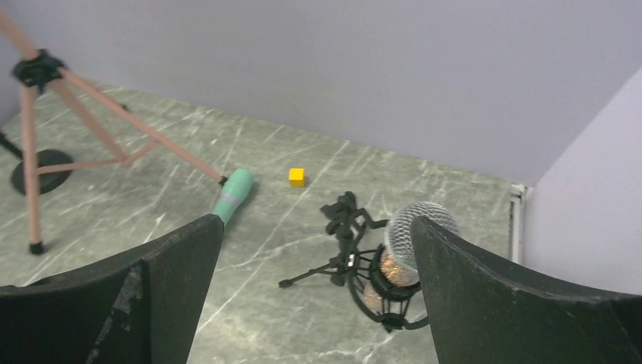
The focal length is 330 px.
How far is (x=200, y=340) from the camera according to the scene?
0.486m

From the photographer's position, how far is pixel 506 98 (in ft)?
1.640

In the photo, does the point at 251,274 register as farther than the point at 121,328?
Yes

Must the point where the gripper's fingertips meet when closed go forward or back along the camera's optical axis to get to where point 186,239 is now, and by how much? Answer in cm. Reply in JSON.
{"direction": "back", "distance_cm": 3.7}

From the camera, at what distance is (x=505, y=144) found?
1.866 ft

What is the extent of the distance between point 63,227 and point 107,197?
87mm

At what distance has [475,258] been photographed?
91 millimetres

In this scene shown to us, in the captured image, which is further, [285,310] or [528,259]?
[528,259]

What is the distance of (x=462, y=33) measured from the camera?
44.8cm

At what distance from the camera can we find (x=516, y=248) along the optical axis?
55.8 centimetres

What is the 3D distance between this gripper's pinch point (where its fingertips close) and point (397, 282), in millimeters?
156

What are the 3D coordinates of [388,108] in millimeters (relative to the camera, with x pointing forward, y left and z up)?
(598, -112, 130)

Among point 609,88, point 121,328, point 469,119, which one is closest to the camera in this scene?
point 121,328

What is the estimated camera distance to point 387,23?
0.475m

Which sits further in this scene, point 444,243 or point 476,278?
point 444,243

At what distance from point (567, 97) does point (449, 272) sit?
0.498 meters

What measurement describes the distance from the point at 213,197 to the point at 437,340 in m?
0.574

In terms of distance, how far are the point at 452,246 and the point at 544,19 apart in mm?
436

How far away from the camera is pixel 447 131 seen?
59.1 cm

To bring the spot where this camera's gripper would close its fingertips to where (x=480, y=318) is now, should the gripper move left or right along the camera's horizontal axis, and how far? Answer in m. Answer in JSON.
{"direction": "right", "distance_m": 0.044}

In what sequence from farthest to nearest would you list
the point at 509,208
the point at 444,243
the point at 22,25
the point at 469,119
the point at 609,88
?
the point at 22,25, the point at 509,208, the point at 469,119, the point at 609,88, the point at 444,243

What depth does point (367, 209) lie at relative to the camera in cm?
60.2

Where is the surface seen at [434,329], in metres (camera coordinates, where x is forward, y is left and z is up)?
(0.116, -0.038, -0.053)

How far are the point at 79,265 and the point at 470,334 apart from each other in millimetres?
669

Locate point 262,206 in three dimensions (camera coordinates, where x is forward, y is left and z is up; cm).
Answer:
(61.2, 12.0, -4.8)

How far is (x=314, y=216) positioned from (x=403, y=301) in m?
0.322

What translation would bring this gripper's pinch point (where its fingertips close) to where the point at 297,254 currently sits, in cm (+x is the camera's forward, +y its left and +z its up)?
(40.8, 4.4, -10.6)
